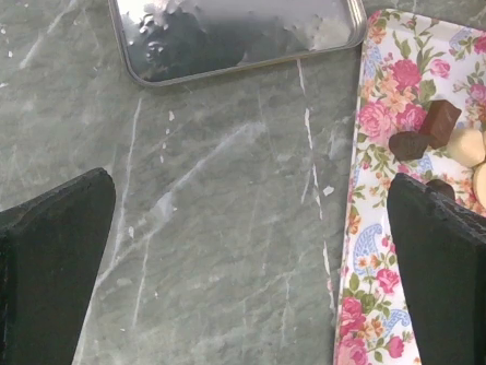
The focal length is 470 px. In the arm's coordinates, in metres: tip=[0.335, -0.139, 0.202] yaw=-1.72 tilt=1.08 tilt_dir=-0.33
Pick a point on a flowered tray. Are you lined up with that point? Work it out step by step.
Flowered tray: at (430, 59)
Going straight down, the gripper lands at: (170, 190)
Offset right in the image: about 0.207 m
Offset up in the image: about 0.112 m
Image right, in the arm's axes = (cos(yaw), sin(yaw)) = (cos(-1.72), sin(-1.72)) = (-0.149, -0.989)
Image up, in the arm's axes = (-sin(yaw), cos(yaw)) = (0.989, -0.149)
Move = offset right * image right + offset up * image up = 0.207 * (-0.149, -0.989) + 0.112 * (0.989, -0.149) = (0.080, -0.221) m
New position = tip + move = (0.335, -0.139) + (0.080, -0.221) = (0.415, -0.360) m
Distance to move = sqrt(0.080^2 + (-0.221)^2) = 0.235 m
Lined up (within 0.02 m)? 0.235 >= 0.02, so no
